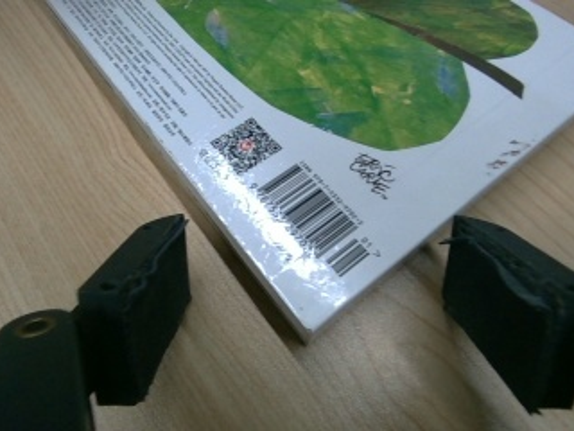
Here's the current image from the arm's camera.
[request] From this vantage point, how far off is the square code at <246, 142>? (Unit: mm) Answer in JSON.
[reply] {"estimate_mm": 113}
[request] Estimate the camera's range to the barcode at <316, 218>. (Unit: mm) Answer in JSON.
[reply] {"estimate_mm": 103}
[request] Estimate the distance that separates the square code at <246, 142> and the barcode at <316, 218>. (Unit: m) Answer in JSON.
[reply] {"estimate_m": 0.031}
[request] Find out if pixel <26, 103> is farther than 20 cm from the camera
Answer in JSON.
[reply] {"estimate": false}
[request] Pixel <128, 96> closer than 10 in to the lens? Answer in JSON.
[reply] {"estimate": true}
